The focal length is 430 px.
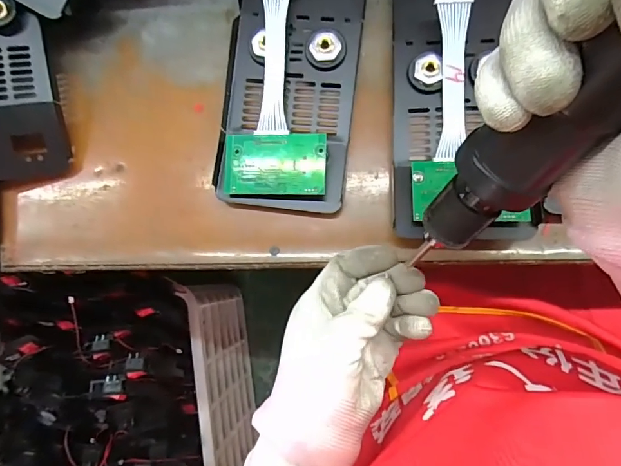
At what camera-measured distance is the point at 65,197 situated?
34.6cm

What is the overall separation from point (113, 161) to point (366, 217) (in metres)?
0.209

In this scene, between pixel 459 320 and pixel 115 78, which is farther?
pixel 459 320

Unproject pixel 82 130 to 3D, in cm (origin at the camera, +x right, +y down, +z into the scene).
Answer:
(-18.8, -8.5, 35.2)

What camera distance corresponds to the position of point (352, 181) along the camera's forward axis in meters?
0.323

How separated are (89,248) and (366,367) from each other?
23.0 cm

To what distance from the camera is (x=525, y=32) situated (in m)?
0.131

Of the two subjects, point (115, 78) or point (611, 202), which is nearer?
point (611, 202)

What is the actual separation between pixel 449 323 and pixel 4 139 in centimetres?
44.6

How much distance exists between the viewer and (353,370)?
246 millimetres

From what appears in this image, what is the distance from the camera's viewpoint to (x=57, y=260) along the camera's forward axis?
33.9cm

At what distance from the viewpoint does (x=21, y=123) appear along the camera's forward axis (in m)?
0.329

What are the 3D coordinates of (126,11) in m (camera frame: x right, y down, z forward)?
(-0.155, -0.187, 0.359)

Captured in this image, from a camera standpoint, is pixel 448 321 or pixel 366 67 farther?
pixel 448 321

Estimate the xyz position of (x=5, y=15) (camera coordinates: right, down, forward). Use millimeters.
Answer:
(-228, -163, 318)

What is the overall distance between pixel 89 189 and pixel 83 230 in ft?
0.111

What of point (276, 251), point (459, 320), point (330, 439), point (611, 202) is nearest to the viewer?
point (611, 202)

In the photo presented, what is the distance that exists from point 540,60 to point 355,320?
0.170 metres

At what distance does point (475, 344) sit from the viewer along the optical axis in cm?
42.0

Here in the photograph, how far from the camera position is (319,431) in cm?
24.1

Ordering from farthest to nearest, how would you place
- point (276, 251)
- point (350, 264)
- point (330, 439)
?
point (276, 251) → point (350, 264) → point (330, 439)

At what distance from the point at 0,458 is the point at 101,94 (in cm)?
73.9

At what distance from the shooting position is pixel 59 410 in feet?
2.414
